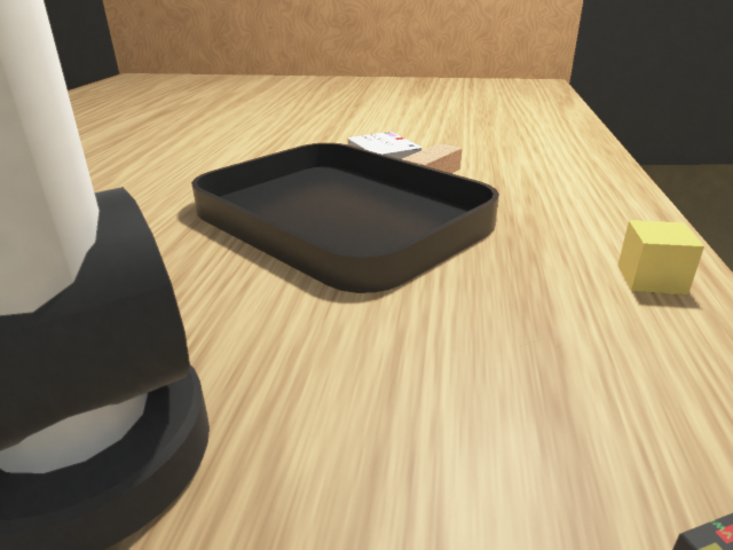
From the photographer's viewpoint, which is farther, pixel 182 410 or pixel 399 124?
pixel 399 124

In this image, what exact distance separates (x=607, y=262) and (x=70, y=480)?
0.454m

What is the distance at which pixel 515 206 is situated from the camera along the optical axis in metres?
0.620

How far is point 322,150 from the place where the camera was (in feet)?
2.405

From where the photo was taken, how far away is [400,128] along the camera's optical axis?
92.3cm

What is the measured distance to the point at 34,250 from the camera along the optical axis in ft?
0.683

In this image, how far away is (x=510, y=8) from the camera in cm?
124.0

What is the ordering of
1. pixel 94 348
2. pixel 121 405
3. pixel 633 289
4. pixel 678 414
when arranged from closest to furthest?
pixel 94 348 < pixel 121 405 < pixel 678 414 < pixel 633 289

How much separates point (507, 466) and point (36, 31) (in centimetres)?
29.5

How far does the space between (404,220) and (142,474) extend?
1.280ft

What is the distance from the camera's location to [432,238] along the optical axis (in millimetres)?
482

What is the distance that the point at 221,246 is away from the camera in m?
0.541

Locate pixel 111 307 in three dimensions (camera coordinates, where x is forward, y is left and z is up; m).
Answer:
(0.232, 0.110, -0.014)

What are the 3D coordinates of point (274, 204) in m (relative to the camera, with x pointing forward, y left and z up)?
(0.628, 0.108, 0.082)

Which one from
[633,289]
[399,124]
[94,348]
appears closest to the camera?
[94,348]

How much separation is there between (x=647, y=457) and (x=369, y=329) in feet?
0.661

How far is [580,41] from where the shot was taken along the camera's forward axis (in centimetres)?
249.1

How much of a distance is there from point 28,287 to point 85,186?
0.048m

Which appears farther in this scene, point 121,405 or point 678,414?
point 678,414

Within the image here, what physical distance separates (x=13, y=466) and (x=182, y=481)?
78mm

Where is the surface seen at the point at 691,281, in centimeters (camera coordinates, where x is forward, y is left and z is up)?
(44.5, -26.9, -0.5)

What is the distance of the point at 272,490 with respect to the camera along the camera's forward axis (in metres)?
0.288
